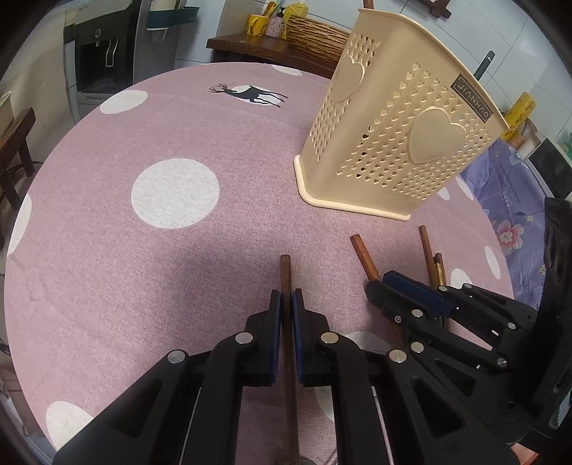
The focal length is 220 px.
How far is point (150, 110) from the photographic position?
7.12 inches

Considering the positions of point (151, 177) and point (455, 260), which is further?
point (455, 260)

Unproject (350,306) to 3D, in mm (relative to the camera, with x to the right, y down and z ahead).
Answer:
(44, 46, 141)

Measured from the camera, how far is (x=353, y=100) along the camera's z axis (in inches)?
4.07

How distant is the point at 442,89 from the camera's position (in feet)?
0.262

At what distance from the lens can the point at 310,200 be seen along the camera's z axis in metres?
0.173

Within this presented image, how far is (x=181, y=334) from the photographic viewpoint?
3.97 inches

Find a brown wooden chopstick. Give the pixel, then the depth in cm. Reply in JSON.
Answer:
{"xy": [285, 268], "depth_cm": 13.7}

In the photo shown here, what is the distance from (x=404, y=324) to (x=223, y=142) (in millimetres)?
202

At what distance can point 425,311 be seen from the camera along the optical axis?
104mm

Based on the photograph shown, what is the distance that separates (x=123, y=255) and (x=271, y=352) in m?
0.106

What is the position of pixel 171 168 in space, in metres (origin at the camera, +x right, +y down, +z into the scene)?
(-0.092, -0.057, 0.152)

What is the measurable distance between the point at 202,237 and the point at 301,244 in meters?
0.068

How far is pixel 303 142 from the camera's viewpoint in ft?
0.723

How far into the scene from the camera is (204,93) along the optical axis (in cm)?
22.4

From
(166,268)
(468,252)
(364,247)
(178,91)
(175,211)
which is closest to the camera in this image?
(166,268)

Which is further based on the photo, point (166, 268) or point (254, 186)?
point (254, 186)

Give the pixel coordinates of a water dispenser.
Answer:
(104,61)

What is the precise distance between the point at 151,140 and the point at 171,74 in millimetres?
197
